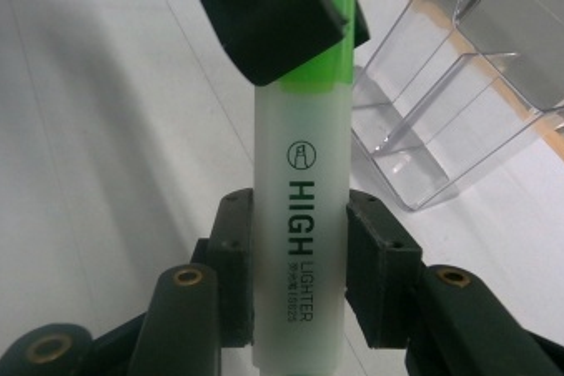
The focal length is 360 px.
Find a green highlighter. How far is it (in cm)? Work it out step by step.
Location: (303, 103)
Endpoints: (254, 192), (348, 194)
Span in the image = sqrt((348 - 254)**2 + (194 - 192)**2) = 94 px
True span ~ 2.1 cm
Distance = focal length * true span / span in the image = 360 * 2.1 / 94 = 8.0 cm
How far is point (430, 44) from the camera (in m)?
0.18
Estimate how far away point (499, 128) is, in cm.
16.3
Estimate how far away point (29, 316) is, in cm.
12.3
